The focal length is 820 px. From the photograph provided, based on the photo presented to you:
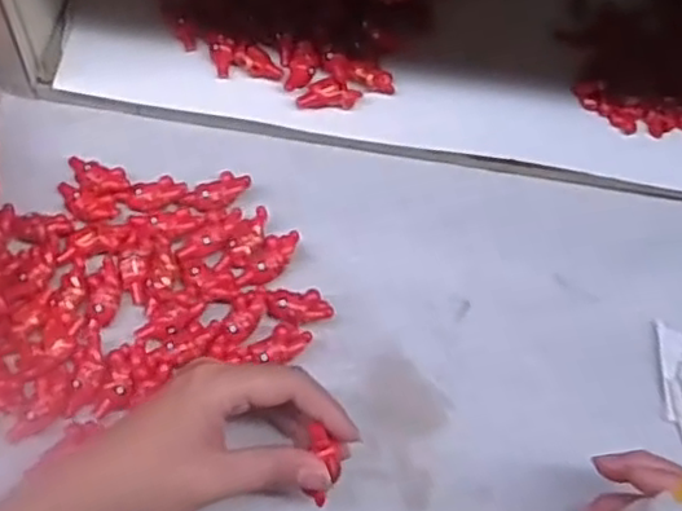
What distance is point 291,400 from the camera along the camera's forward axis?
1.251 ft

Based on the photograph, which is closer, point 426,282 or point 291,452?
point 291,452

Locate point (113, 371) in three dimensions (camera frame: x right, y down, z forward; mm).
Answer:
(-115, 57, 417)

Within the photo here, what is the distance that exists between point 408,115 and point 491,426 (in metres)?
0.180

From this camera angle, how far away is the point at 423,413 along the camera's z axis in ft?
1.461

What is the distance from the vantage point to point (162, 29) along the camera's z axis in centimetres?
48.7

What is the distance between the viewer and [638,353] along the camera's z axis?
467mm

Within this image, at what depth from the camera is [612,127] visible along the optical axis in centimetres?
49.9

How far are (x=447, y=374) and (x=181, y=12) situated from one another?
26.5 centimetres

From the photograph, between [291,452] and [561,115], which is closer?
[291,452]

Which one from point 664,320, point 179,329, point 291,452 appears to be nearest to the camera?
point 291,452

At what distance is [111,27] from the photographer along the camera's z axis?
48.3 cm

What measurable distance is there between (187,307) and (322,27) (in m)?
0.186

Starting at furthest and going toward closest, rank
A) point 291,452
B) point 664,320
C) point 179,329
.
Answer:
point 664,320 → point 179,329 → point 291,452

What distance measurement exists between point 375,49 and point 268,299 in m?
0.163

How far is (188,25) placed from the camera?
485 mm

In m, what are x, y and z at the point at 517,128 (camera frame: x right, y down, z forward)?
(0.105, -0.078, 0.499)

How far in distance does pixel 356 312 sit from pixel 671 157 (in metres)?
0.212

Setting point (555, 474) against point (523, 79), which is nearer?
point (555, 474)

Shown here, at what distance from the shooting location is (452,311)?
1.529ft

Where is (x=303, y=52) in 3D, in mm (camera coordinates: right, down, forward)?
(-23, -123, 480)

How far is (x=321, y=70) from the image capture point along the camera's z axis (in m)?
0.484

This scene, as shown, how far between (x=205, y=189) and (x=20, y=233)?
103 millimetres
